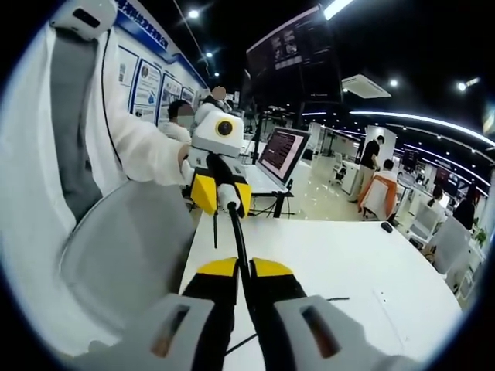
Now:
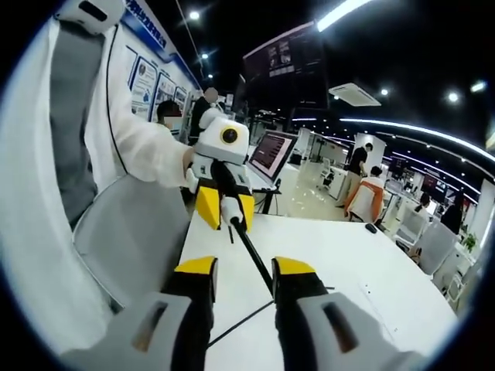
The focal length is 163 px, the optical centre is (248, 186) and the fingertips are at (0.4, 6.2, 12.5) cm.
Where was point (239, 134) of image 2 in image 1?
[234, 127]
